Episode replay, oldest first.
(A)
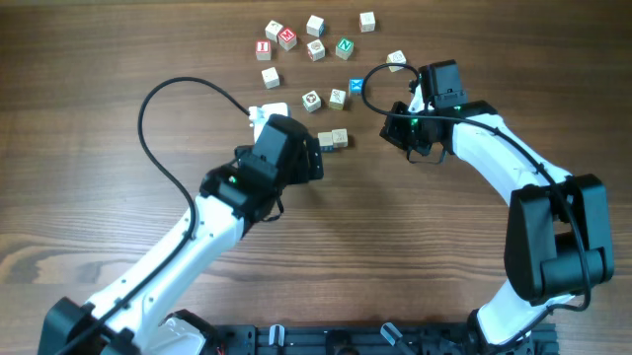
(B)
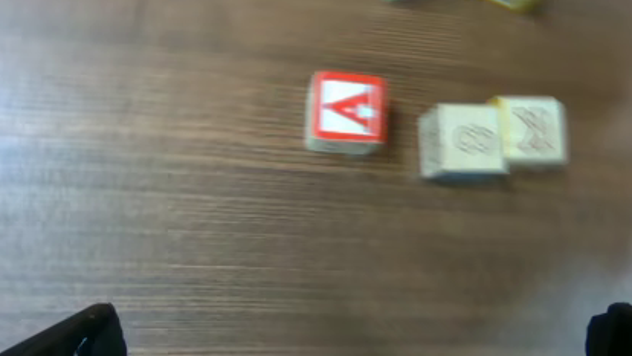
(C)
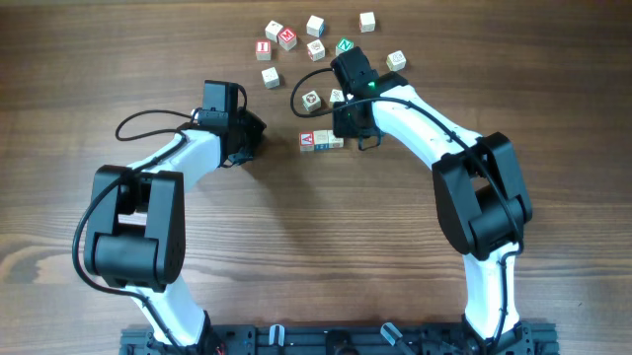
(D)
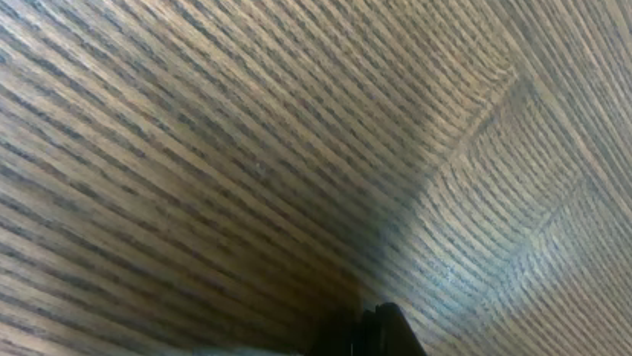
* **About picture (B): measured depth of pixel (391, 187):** 23.7cm
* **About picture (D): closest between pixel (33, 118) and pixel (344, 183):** pixel (33, 118)
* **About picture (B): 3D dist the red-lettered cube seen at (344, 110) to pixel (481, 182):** 8.5cm
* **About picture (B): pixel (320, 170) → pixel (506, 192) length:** 9.5cm
